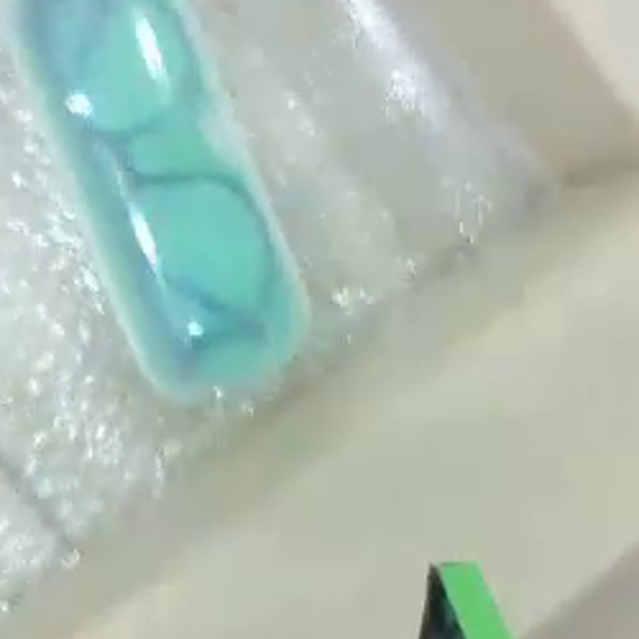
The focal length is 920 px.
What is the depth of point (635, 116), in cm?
23.8
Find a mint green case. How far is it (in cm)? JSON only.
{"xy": [195, 259], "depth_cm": 29.8}
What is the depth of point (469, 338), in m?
0.24
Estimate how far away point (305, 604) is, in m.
0.26
